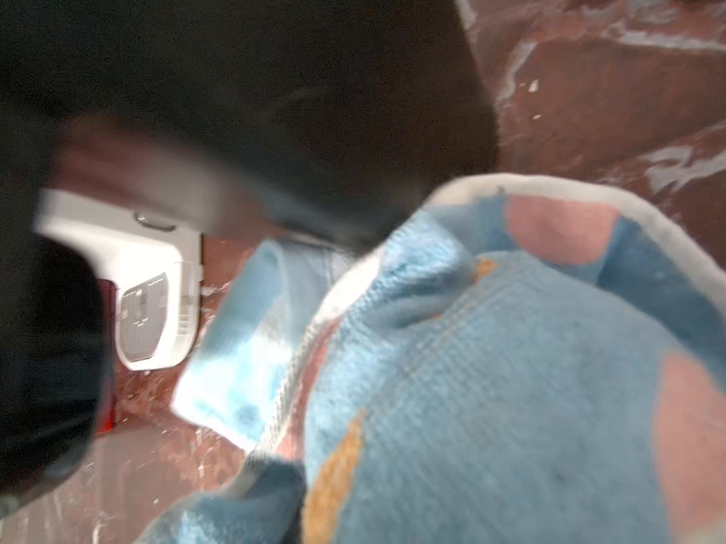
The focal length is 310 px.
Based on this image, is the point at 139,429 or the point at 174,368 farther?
the point at 139,429

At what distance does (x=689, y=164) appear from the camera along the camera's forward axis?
0.13 m

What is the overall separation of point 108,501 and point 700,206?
0.53m

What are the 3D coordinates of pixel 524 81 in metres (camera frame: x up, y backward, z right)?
(0.091, -0.161, 0.083)

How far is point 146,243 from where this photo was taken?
0.26 metres

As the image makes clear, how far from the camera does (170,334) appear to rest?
26.2 cm

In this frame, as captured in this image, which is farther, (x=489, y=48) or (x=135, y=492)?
(x=135, y=492)

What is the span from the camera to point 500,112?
165 millimetres

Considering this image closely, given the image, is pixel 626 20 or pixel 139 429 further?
pixel 139 429

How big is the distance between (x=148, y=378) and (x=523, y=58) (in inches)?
15.95

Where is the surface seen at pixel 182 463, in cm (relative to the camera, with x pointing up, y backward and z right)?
(-16.1, -26.7, -16.2)

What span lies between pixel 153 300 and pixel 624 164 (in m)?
0.35

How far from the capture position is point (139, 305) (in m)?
0.30

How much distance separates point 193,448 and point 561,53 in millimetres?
362

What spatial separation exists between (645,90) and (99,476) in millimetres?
564

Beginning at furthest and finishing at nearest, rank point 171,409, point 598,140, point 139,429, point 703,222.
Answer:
point 139,429, point 171,409, point 598,140, point 703,222

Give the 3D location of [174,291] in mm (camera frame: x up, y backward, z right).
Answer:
(-16, -267, -169)

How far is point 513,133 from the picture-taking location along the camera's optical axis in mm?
160

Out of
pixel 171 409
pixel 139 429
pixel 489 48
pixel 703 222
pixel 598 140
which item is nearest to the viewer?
pixel 703 222

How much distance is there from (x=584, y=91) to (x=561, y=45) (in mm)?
27

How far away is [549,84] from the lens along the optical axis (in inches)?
6.11

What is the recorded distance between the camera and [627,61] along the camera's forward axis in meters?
0.14

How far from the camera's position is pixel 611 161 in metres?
0.14
